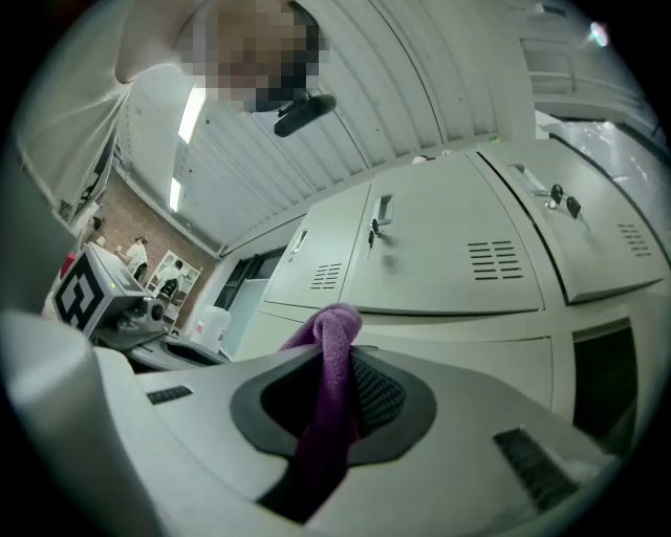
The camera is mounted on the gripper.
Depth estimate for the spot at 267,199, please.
The depth is 209.3 cm.

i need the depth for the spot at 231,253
Depth: 349.2 cm.

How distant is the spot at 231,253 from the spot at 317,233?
The distance is about 394.1 cm.

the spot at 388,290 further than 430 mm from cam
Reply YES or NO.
NO.

